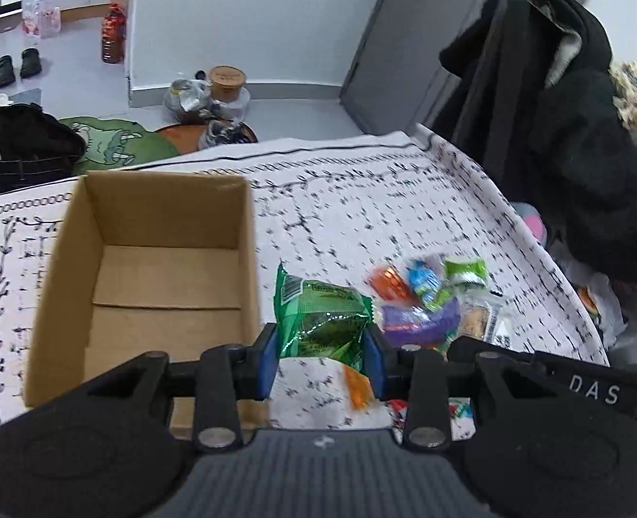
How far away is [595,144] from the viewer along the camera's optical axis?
0.390m

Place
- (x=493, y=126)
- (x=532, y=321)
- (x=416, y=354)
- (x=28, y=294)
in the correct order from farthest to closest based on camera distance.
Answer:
(x=493, y=126), (x=532, y=321), (x=28, y=294), (x=416, y=354)

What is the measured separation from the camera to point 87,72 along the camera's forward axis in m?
1.201

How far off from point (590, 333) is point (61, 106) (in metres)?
1.675

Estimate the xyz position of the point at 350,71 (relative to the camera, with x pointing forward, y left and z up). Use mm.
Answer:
(1444, -141, 831)

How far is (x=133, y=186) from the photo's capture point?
0.276 m

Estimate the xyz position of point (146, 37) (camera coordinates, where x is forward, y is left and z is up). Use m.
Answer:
(0.980, 0.610, 0.770)

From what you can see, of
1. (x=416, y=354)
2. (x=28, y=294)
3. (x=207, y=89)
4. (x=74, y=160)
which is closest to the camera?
(x=416, y=354)

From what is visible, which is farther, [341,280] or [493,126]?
[493,126]

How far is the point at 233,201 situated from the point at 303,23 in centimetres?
121.6

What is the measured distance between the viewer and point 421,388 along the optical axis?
8.0 cm

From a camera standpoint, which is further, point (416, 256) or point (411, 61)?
point (411, 61)

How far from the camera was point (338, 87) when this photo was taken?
149.8 cm

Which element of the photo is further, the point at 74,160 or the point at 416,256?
the point at 74,160

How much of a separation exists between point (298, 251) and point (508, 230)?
30.8cm

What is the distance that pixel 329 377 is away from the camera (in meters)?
0.315

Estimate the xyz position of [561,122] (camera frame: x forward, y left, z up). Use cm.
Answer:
(41.4, -35.9, 19.9)

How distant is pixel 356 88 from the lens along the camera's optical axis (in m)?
1.442

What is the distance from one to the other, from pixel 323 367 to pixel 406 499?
0.281 metres

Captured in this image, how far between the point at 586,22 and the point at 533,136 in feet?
0.940

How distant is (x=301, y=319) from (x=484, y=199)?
0.450 metres

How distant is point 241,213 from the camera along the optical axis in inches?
12.37

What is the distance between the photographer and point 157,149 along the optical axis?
103.8cm
